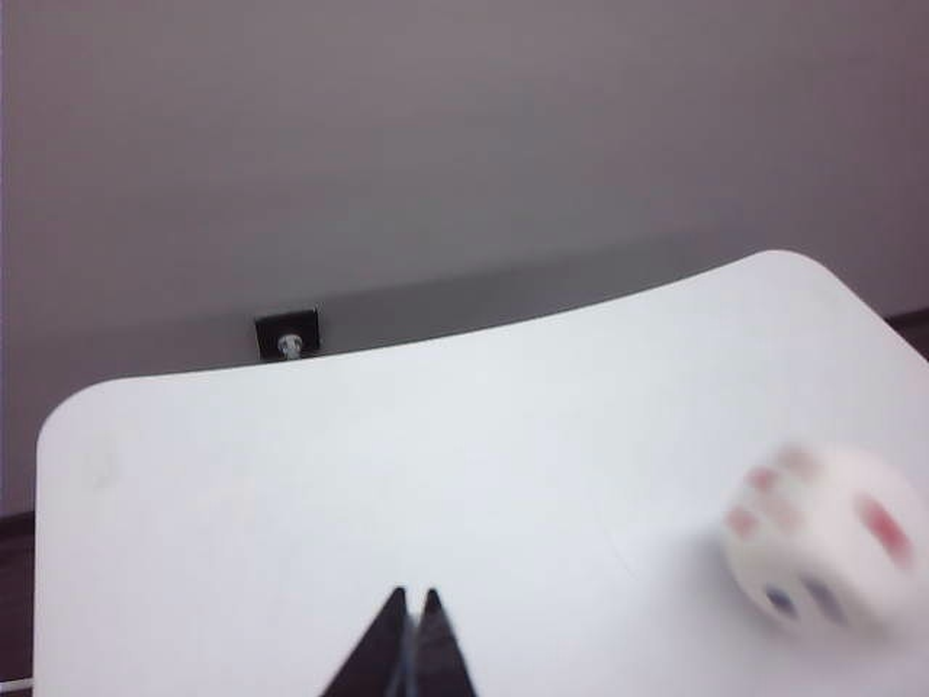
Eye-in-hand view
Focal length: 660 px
<question>Question for the scene: gripper goes 10 cm ahead in its facing direction — is the dice still beyond it?
(a) No (b) Yes</question>
<answer>b</answer>
<question>On which side, left or right, of the fingers is the dice?
(a) left (b) right</question>
<answer>b</answer>
